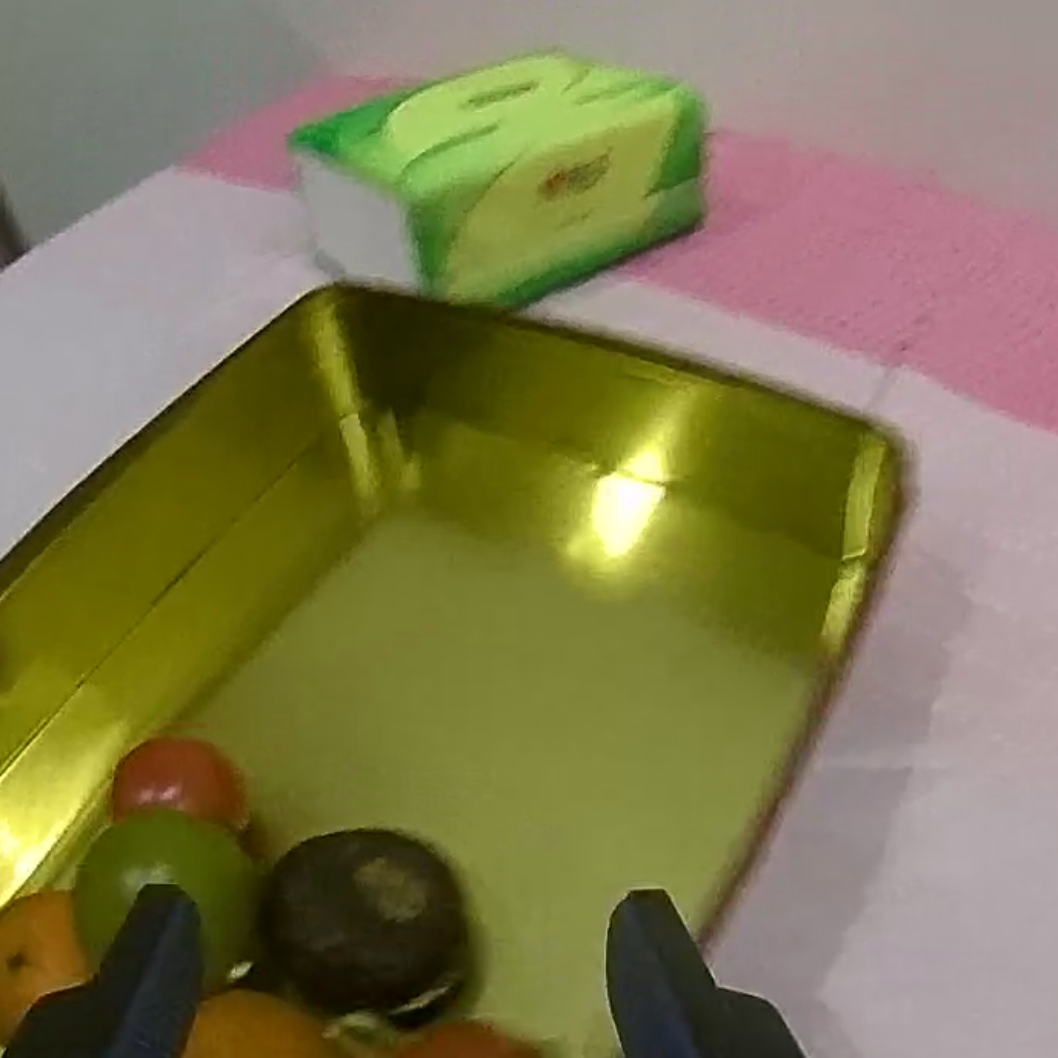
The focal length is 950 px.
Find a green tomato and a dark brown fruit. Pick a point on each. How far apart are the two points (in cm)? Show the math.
Green tomato: pixel (160, 846), depth: about 16.4 cm
Dark brown fruit: pixel (369, 917), depth: about 16.7 cm
Difference across the image: about 4.0 cm
Depth difference = 16.7 - 16.4 = 0.3 cm
Total distance = sqrt(difference across the image^2 + depth difference^2) = sqrt(4.0^2 + 0.3^2) = 4.0 cm
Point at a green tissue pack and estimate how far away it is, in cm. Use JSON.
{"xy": [505, 179], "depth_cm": 28.2}
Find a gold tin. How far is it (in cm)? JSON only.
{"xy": [558, 422], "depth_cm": 25.6}
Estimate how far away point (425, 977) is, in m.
0.164
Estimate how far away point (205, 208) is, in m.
0.432
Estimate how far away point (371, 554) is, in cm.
25.7
